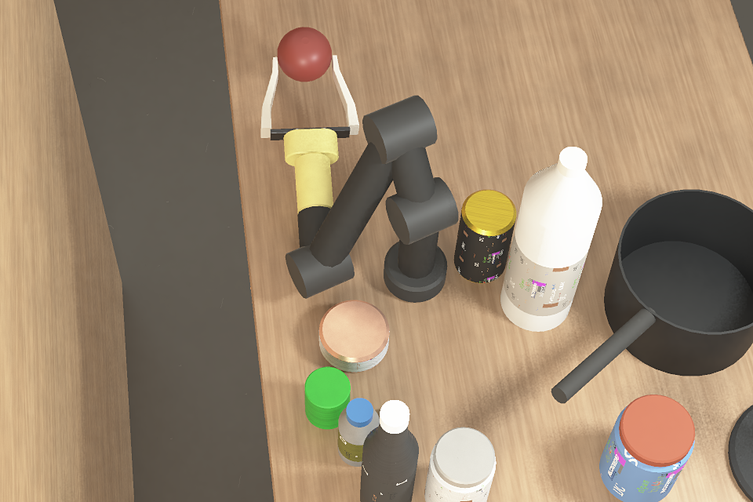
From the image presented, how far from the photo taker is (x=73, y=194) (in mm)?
2090

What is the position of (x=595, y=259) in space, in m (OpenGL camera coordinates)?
(0.279, -0.010, -1.802)

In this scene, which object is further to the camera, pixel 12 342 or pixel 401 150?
pixel 401 150

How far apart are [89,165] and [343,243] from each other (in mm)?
859

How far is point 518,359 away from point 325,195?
0.311m

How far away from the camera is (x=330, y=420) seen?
1.644 metres

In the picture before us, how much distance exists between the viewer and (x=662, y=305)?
5.791 ft

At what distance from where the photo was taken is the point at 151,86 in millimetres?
3068

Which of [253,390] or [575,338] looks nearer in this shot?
[575,338]

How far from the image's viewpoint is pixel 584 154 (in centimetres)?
150.4

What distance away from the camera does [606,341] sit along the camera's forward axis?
5.249 feet

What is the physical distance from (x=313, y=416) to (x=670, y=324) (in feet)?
1.397

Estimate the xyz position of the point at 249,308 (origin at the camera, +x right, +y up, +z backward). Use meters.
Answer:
(-0.252, -0.114, -2.793)

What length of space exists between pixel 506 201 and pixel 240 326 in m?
1.174

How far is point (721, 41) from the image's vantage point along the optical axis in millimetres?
1995

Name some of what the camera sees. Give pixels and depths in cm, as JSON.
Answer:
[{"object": "cylinder", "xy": [326, 396], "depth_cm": 162.2}, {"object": "jar", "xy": [460, 467], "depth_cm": 151.6}]

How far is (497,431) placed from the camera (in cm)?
167.4

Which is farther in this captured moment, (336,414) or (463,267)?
(463,267)
